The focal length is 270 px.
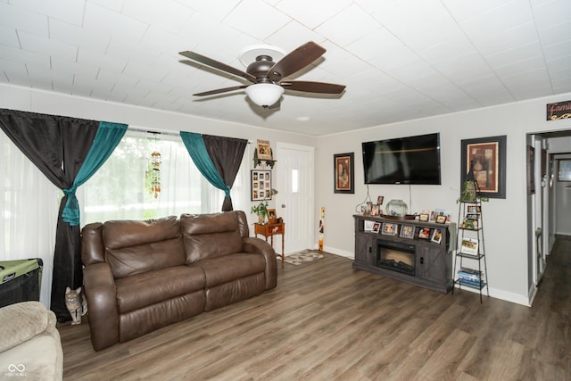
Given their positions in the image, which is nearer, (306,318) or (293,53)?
(293,53)

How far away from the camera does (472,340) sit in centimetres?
247

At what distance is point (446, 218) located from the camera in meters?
3.71

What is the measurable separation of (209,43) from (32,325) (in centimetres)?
209

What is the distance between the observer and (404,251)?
4.02 m

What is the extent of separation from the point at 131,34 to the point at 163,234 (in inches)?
86.5

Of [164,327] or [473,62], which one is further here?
[164,327]

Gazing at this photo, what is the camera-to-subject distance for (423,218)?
12.9 ft

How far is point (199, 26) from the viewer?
170 cm

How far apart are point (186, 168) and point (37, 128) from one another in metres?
1.66

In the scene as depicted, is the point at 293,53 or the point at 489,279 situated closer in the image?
the point at 293,53

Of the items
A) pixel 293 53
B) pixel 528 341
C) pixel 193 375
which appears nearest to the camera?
pixel 293 53

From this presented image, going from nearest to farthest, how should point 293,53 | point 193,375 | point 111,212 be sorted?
point 293,53 < point 193,375 < point 111,212

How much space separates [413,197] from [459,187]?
660 millimetres

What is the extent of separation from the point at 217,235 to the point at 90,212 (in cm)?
153

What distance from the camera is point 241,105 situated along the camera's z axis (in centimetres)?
348

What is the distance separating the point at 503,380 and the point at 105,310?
3229 mm

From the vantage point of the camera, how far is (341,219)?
210 inches

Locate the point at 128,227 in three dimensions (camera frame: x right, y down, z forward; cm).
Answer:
(-180, 43, 303)

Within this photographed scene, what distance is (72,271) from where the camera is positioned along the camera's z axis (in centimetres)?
289

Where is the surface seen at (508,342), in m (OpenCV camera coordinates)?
(2.06, 1.40, 2.44)

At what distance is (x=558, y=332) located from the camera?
258cm

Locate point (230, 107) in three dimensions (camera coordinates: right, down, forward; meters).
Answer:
(-0.74, -1.11, 3.56)
